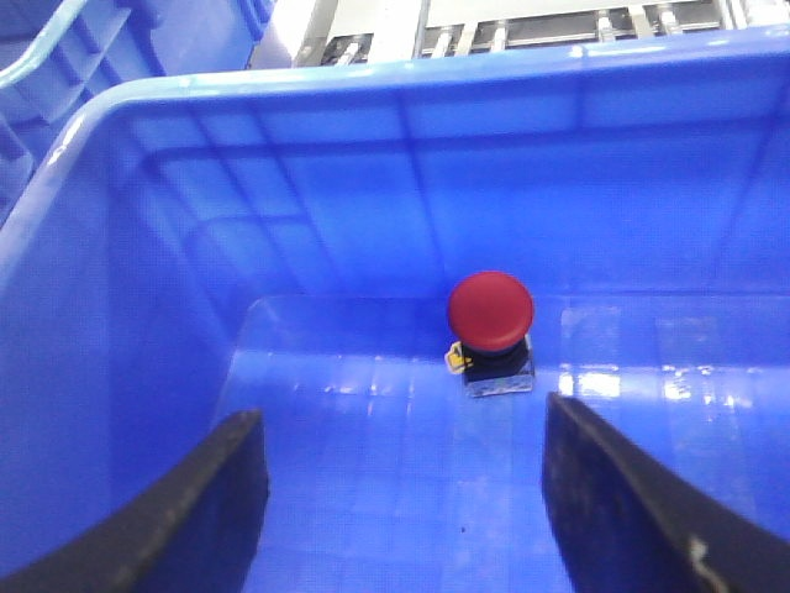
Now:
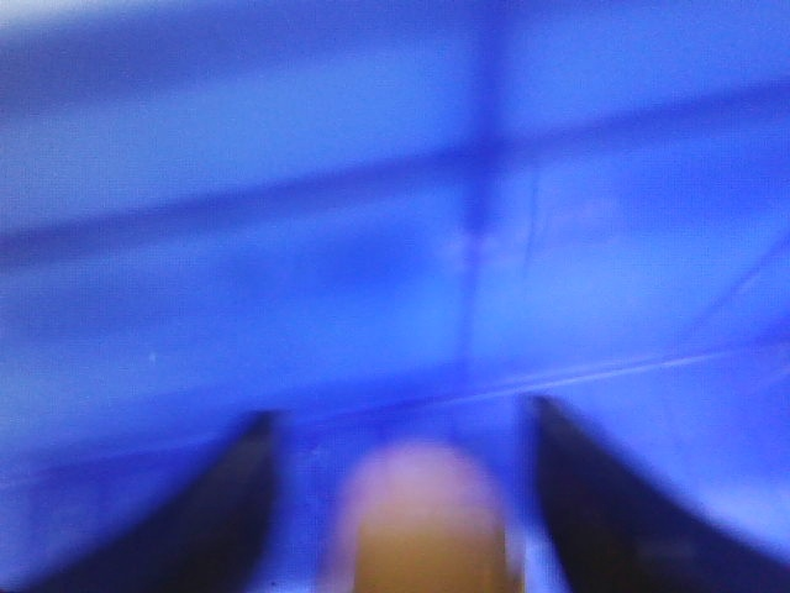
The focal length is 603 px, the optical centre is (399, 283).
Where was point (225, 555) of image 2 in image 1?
on the gripper
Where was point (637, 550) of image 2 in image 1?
on the gripper
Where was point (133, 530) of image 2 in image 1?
on the gripper
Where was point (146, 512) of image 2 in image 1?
on the gripper
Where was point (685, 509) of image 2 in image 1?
on the gripper
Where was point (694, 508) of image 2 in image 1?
on the gripper
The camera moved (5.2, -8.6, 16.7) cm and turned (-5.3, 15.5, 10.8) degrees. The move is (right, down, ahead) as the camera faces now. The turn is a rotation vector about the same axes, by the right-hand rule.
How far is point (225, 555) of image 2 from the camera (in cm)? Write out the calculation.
Match in image 1: it moves with the camera, so can't triangulate
Depth by eye ~ 9.9 cm
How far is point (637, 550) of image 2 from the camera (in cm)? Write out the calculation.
Match in image 1: it moves with the camera, so can't triangulate
Depth by eye ~ 8.2 cm
